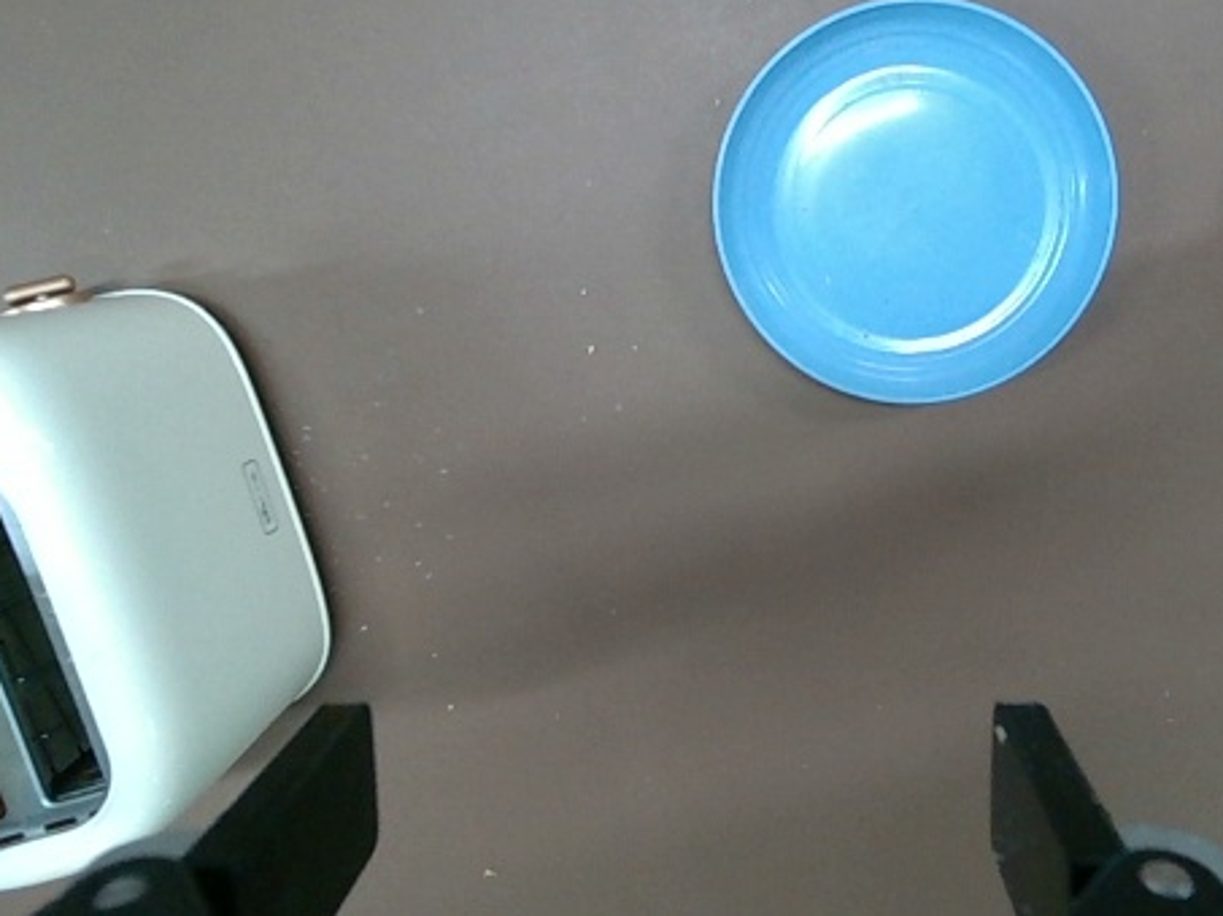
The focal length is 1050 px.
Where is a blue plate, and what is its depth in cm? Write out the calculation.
Position in the image: (916, 174)
Edges: (734, 291), (1096, 109)
Span in pixels = sqrt((1096 - 734)^2 + (291 - 109)^2) = 405 px
Actual span ≈ 19.7 cm
Distance = focal length * actual span / span in pixels = 1050 * 19.7 / 405 = 51.1 cm
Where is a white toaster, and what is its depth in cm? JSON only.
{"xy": [87, 506], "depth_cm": 39.8}
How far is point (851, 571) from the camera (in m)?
0.56
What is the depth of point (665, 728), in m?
0.57
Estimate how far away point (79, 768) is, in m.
0.42
